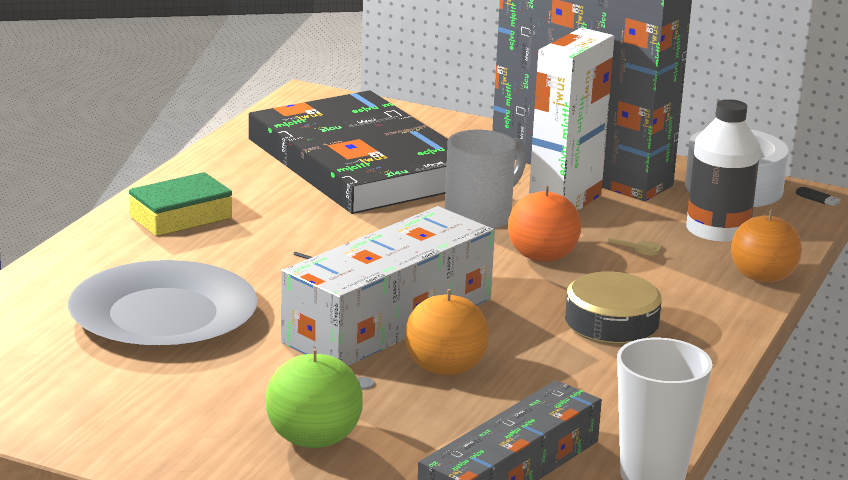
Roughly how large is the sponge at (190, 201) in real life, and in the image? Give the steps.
Actual size ≈ 10.3 cm
Edge pixels: (130, 215), (231, 192)
Size in pixels = √((231 - 130)² + (215 - 192)²) = 104 px
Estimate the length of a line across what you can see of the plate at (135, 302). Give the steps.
Actual size ≈ 16.7 cm
Edge pixels: (68, 302), (256, 302)
Size in pixels = 256 - 68 = 188 px
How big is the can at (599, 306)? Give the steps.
Actual size ≈ 8.3 cm
Edge pixels: (566, 303), (659, 312)
Size in pixels = √((659 - 566)² + (312 - 303)²) = 93 px
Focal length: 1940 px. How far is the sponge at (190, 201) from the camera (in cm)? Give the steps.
Distance = focal length · actual size / size in pixels = 1940 · 10.3 / 104 = 192.1 cm
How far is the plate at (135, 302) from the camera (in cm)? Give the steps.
Distance = focal length · actual size / size in pixels = 1940 · 16.7 / 188 = 172.3 cm
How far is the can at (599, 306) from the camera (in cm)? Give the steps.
Distance = focal length · actual size / size in pixels = 1940 · 8.3 / 93 = 173.1 cm
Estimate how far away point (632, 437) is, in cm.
149.3
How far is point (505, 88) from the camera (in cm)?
208.4
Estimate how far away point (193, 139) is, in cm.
383.4
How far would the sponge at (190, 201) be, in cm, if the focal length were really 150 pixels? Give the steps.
Distance = focal length · actual size / size in pixels = 150 · 10.3 / 104 = 14.9 cm
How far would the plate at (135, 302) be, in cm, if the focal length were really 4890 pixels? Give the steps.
Distance = focal length · actual size / size in pixels = 4890 · 16.7 / 188 = 434.4 cm
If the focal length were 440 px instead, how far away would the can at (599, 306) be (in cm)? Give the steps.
Distance = focal length · actual size / size in pixels = 440 · 8.3 / 93 = 39.3 cm
